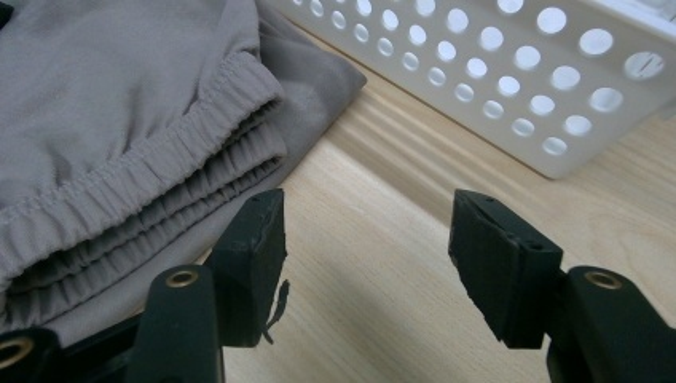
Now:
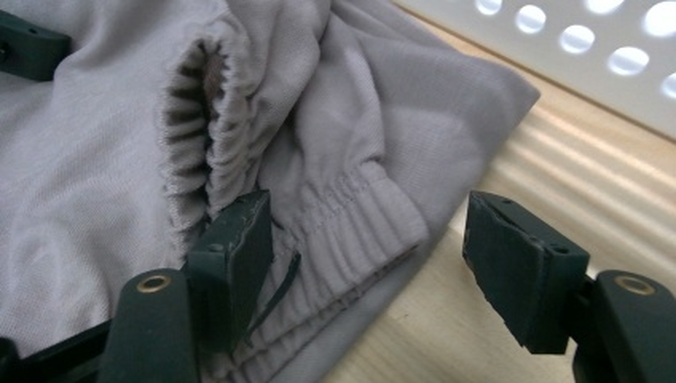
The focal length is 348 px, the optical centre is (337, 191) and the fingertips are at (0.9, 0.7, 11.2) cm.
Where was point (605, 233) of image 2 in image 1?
[410, 173]
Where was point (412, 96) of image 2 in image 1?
[283, 73]
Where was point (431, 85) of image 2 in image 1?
[296, 65]
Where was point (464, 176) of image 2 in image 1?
[314, 123]
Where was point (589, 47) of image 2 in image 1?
[392, 51]
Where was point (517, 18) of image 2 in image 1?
[355, 32]
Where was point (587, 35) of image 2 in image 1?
[390, 45]
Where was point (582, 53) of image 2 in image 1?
[390, 55]
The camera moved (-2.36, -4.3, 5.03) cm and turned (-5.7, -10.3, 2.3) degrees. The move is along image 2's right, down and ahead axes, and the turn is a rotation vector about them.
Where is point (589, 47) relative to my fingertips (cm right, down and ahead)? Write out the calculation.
Same point in image 1: (392, 51)
Lens distortion: small
Corrected for the turn = (392, 51) rotated by (5.7, 10.3, -2.3) degrees = (456, -3)
Shift in x = 456 - 589 = -133 px
Pixels from centre = 456 - 337 = 119 px
Depth = (focal length × move right - pixels from centre × move ahead) / shift = (348 × (-2.36) - 119 × 5.03) / (-133) = (-821.28 - 598.57) / (-133) = -1419.85 / (-133) = 10.7 cm
Right of the camera = (x - centre x) × depth / focal length = (589 - 337) × 10.7 / 348 = 7.7 cm
Down from the camera = (y - centre y) × depth / focal length = (47 - 191) × 10.7 / 348 = -4.4 cm
Offset = (right, down, depth) - fingertips = (7.7, -4.4, 10.7) - (0.9, 0.7, 11.2) = (6.8, -5.1, -0.5) cm
Between the fingers? no
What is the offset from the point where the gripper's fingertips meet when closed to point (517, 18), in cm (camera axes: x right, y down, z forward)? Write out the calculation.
Same point in image 1: (355, 32)
Lens distortion: small
Corrected for the turn = (355, 32) rotated by (5.7, 10.3, -2.3) degrees = (414, -19)
Shift in x = 414 - 517 = -103 px
Pixels from centre = 414 - 337 = 77 px
Depth = (focal length × move right - pixels from centre × move ahead) / shift = (348 × (-2.36) - 77 × 5.03) / (-103) = (-821.28 - 387.31) / (-103) = -1208.59 / (-103) = 11.7 cm
Right of the camera = (x - centre x) × depth / focal length = (517 - 337) × 11.7 / 348 = 6.1 cm
Down from the camera = (y - centre y) × depth / focal length = (18 - 191) × 11.7 / 348 = -5.8 cm
Offset = (right, down, depth) - fingertips = (6.1, -5.8, 11.7) - (0.9, 0.7, 11.2) = (5.2, -6.5, 0.5) cm
Between the fingers? no
